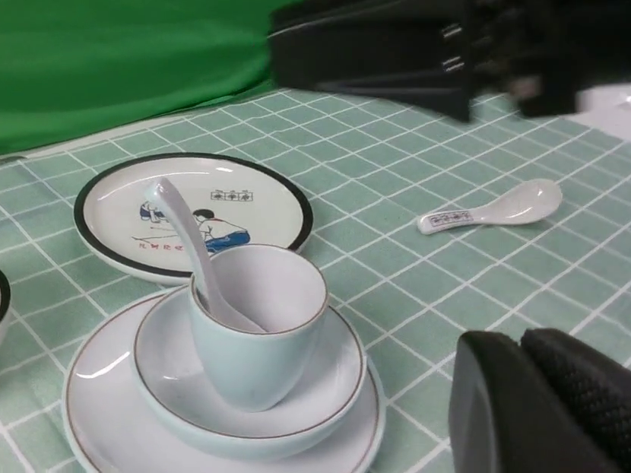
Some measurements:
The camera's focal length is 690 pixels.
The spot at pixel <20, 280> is 0cm above the tabletop.
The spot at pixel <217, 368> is 6cm above the tabletop.
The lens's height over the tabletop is 32cm.
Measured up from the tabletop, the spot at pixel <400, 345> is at 0cm.
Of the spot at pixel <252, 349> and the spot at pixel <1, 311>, the spot at pixel <1, 311> is lower.
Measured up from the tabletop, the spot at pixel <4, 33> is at 11cm.
